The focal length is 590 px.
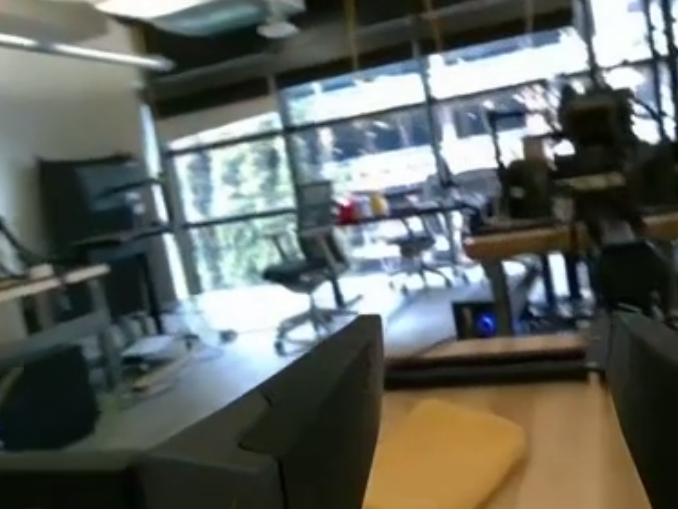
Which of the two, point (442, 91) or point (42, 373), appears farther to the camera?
point (442, 91)

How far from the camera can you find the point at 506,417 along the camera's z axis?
0.675 m

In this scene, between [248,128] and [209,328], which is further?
[248,128]

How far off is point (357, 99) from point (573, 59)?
1.831 m

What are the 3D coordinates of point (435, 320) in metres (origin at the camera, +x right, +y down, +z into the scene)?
(0.620, 0.421, 3.713)

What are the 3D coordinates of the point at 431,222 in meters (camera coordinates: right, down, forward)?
(0.743, -0.252, 4.613)

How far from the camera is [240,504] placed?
2.05 inches

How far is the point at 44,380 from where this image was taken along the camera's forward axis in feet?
11.361

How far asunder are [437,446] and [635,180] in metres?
0.321

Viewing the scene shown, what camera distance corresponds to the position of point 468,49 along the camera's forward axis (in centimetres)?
462.0

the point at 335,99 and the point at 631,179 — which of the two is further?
the point at 335,99

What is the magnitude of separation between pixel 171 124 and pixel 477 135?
114.50 inches

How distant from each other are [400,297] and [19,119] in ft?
10.229

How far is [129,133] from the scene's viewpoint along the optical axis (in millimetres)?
5532

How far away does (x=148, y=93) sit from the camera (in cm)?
576.4

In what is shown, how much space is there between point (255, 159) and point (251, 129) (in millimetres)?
270

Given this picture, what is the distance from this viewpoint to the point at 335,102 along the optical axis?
5162 mm

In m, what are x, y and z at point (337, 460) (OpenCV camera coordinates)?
(0.000, 0.026, 0.077)

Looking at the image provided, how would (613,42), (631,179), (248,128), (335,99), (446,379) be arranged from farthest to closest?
(248,128) → (335,99) → (613,42) → (446,379) → (631,179)

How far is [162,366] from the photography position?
4.573 meters

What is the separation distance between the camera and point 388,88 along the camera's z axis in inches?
194.89

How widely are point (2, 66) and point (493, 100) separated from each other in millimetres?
3664

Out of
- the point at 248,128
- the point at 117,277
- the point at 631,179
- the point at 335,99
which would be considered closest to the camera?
the point at 631,179
